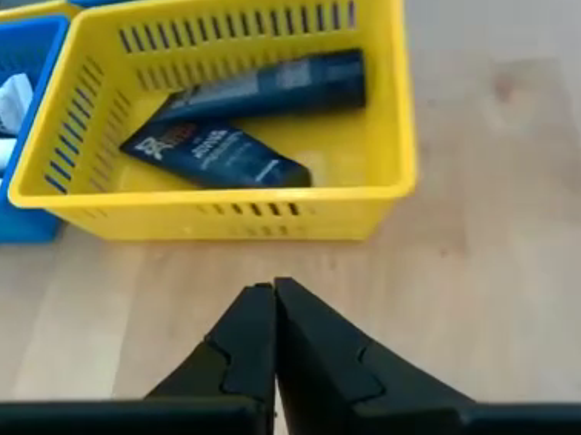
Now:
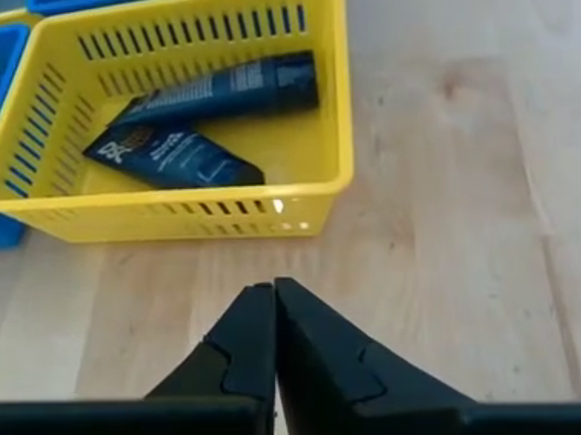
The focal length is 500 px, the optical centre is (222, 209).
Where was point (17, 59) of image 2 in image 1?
[57, 51]
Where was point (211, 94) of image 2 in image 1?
[255, 91]
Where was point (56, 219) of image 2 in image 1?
[95, 215]
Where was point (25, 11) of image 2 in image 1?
[64, 2]
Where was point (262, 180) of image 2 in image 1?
[310, 182]
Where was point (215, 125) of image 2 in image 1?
[258, 123]
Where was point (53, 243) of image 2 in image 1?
[89, 240]
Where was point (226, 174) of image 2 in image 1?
[275, 175]
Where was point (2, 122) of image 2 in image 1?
[42, 115]
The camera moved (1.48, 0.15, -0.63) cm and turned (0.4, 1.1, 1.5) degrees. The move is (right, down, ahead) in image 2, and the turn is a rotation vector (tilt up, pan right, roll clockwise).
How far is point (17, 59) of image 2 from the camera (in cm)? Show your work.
In image 1: (57, 51)
Lens distortion: small
With the camera's turn undone = (57, 51) rotated by (-0.4, -1.1, -1.5) degrees = (43, 58)
Shift in x = 43 - 17 = 26 px
Pixels from centre = 43 - 222 = -179 px
Depth = (focal length × move right - pixels from centre × move ahead) / shift = (500 × 1.48 - (-179) × (-0.63)) / 26 = (740 - 112.77) / 26 = 627.23 / 26 = 24.1 cm
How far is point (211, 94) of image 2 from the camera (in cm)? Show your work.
In image 1: (255, 91)
Lens distortion: small
With the camera's turn undone = (255, 91) rotated by (-0.4, -1.1, -1.5) degrees = (242, 94)
Shift in x = 242 - 211 = 31 px
Pixels from centre = 242 - 222 = 20 px
Depth = (focal length × move right - pixels from centre × move ahead) / shift = (500 × 1.48 - 20 × (-0.63)) / 31 = (740 - (-12.6)) / 31 = 752.6 / 31 = 24.3 cm
